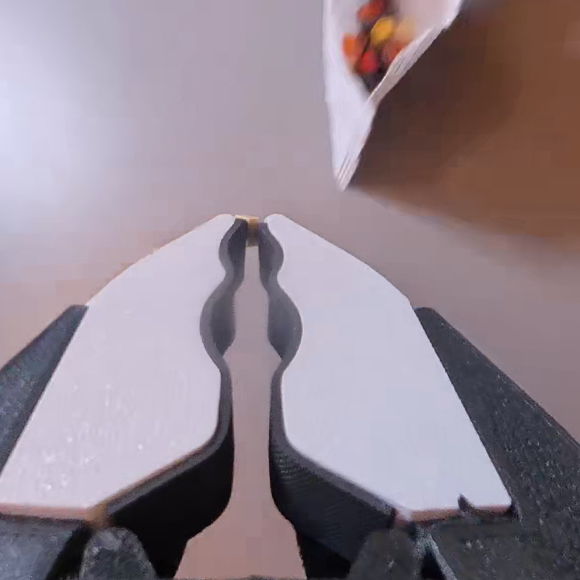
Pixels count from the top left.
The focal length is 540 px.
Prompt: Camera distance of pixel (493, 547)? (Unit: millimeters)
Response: 64 mm

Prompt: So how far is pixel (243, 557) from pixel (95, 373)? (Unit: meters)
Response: 0.166 m

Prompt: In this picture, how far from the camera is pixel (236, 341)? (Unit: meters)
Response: 0.226 m

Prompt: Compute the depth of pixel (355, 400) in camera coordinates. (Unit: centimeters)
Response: 8.0 cm

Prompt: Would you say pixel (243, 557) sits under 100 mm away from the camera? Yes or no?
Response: no

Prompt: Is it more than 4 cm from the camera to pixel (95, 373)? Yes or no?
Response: yes

